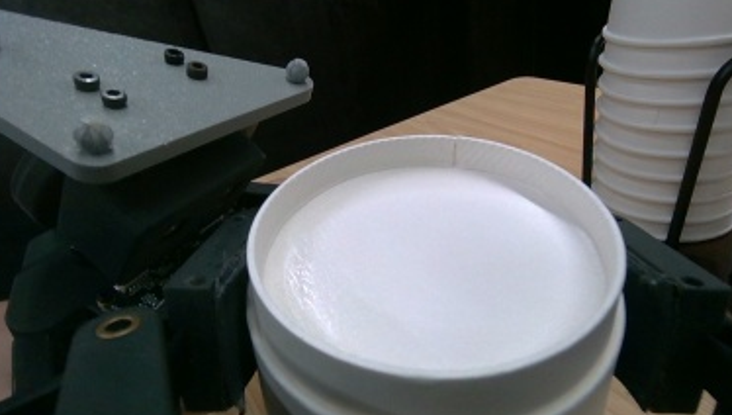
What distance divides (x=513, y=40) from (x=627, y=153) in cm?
132.5

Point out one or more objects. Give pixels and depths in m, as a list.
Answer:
- cup [435, 265]: 0.075 m

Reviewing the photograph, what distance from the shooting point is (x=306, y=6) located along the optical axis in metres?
1.118

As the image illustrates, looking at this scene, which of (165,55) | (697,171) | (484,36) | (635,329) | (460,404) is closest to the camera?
(460,404)

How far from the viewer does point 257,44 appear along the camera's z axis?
1.113 m

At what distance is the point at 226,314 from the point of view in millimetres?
71

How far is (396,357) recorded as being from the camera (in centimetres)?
6.3

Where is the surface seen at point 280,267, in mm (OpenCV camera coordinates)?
(-15, 11, 78)

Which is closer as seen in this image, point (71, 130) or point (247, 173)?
point (71, 130)

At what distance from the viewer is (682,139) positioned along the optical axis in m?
0.219

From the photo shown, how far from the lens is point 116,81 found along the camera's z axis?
90 millimetres

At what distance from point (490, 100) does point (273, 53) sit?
759mm

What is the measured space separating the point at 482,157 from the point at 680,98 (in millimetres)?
185

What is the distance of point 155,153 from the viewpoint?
3.15 inches

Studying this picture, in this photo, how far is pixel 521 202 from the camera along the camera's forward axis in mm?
83

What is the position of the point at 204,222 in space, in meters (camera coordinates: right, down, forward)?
(-0.041, 0.004, 0.110)

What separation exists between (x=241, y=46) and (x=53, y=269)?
3.621ft

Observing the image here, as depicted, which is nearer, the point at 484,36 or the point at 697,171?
the point at 697,171
